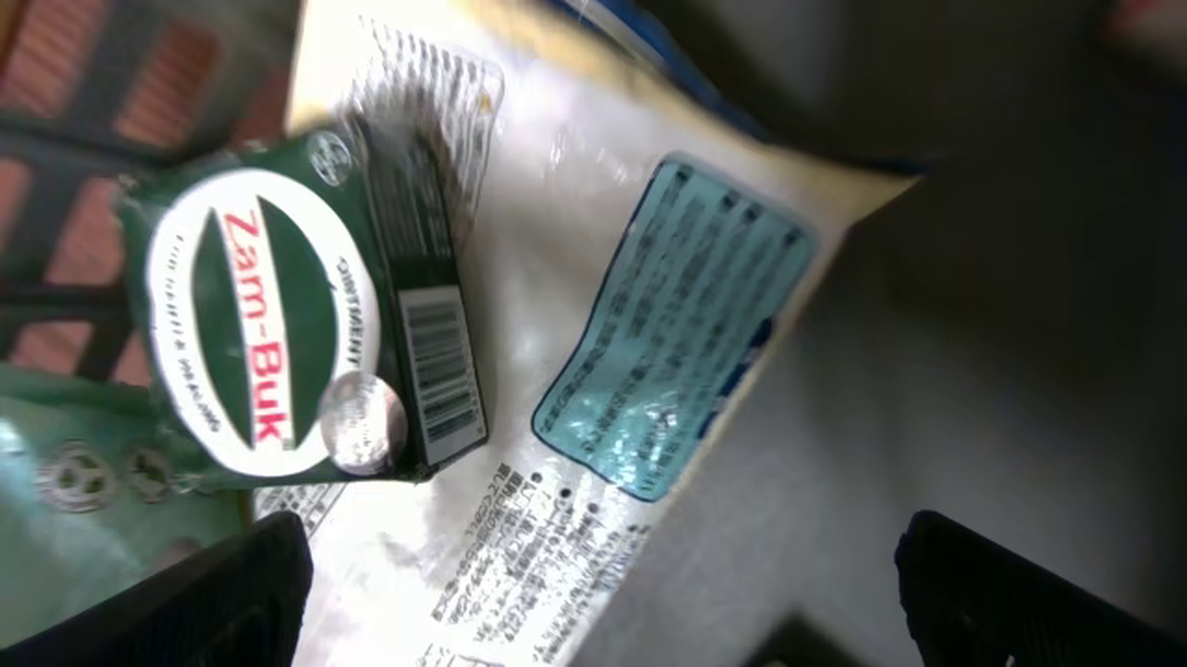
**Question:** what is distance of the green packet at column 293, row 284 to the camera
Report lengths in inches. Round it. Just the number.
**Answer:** 4

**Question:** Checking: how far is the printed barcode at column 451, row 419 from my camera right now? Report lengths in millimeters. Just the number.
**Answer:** 111

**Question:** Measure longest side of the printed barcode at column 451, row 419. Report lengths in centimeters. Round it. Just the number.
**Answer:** 3

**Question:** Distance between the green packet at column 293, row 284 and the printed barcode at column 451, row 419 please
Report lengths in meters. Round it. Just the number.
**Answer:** 0.04

